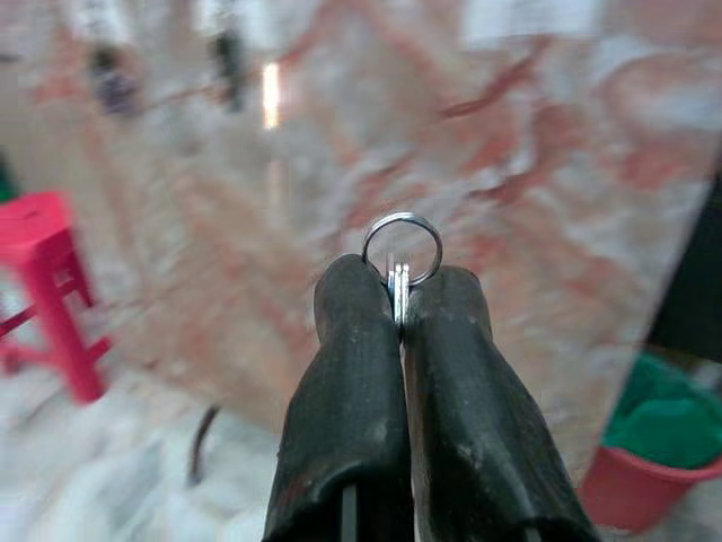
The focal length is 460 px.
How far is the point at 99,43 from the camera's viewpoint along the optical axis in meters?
0.547

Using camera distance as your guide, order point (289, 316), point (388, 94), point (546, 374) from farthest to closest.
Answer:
point (289, 316) > point (546, 374) > point (388, 94)

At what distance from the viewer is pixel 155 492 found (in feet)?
3.153

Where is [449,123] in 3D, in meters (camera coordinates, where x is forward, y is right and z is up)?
(0.407, 0.077, 0.131)

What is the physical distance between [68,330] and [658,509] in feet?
4.281

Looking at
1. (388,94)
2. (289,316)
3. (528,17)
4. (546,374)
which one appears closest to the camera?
(528,17)

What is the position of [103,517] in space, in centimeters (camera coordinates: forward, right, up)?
(91.9, -53.3, -50.8)

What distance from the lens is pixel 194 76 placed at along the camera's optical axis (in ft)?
1.665

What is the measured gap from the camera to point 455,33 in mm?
370

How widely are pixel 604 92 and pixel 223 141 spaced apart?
399mm

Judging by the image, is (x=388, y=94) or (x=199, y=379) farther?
(x=199, y=379)

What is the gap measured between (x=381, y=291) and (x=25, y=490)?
1.242m

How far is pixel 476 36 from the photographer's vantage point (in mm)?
364

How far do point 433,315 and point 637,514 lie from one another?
1.026 m

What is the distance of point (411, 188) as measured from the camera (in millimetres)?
455

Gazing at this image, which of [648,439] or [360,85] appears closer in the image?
[360,85]

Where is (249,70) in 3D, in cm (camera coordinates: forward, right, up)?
(47.4, -11.9, 20.8)

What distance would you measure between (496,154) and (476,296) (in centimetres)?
34.2

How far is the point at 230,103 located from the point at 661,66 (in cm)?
40.7

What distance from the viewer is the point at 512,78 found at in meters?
0.367

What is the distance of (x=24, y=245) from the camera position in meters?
0.966

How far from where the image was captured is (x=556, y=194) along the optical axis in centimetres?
39.6

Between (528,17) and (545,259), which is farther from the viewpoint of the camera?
(545,259)
